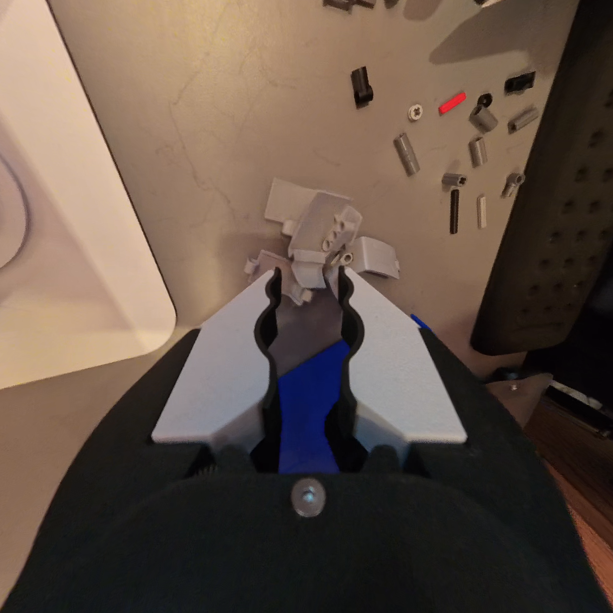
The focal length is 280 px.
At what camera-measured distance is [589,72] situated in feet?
0.531

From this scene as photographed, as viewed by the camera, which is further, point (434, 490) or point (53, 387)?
point (53, 387)

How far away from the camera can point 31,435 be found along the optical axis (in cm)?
20.6

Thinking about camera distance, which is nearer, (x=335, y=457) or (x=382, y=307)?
(x=382, y=307)

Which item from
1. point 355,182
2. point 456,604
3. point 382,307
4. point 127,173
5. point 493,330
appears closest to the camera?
point 456,604

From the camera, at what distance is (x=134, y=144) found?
14.2 cm

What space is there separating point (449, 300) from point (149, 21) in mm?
254

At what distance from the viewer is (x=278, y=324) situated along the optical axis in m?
0.212

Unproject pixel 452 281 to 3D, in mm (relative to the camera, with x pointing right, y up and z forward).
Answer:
(121, 22, 231)

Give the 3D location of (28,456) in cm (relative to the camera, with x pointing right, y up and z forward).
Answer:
(-20.2, -10.8, 21.3)

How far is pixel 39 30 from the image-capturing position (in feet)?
0.378

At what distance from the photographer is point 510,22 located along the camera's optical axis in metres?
0.153

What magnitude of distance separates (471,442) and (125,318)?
0.191m

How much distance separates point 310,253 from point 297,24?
11.1 centimetres

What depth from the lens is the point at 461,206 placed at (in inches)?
7.89

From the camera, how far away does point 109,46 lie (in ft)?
0.406

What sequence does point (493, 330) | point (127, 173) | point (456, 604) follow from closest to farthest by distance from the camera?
point (456, 604), point (127, 173), point (493, 330)

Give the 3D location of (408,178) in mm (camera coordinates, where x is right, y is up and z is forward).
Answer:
(68, 85, 183)

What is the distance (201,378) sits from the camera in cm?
7.7

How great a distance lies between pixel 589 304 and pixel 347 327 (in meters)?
0.284

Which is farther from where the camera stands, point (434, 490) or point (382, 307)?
point (382, 307)

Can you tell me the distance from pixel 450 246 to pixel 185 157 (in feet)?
0.623

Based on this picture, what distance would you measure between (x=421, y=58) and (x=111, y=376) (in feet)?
0.906
